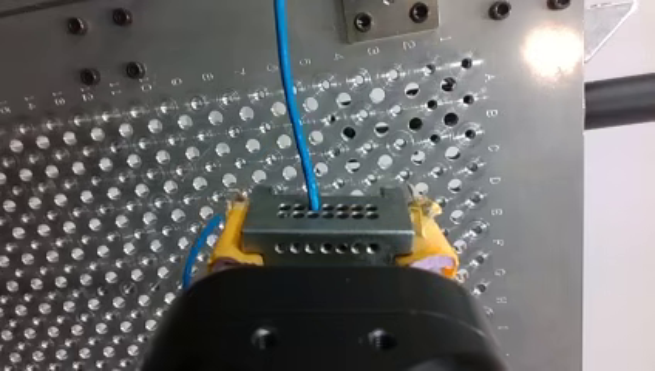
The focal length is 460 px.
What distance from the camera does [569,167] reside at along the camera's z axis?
0.291m

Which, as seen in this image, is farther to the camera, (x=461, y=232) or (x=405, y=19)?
(x=461, y=232)

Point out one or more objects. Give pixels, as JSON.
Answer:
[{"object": "connector", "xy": [325, 224]}, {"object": "blue cable", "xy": [298, 132]}]

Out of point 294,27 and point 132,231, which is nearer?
point 294,27

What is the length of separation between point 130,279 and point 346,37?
0.780 feet

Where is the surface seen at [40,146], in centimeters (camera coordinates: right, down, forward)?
(-20.6, -3.7, 33.4)

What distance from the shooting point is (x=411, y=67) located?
0.286 meters

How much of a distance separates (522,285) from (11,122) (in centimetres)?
37.5

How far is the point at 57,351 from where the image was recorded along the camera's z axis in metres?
0.383

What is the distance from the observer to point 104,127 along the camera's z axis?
324 mm

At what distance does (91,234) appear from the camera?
0.348 meters

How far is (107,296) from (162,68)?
7.13 inches

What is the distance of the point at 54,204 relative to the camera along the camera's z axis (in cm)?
34.5

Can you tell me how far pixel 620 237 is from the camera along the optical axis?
32.4cm

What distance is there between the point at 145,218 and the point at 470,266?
0.763 feet

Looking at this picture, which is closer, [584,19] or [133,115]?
[584,19]

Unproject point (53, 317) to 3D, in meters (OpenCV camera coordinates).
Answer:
(-0.221, 0.095, 0.373)

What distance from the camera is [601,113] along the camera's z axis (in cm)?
30.9
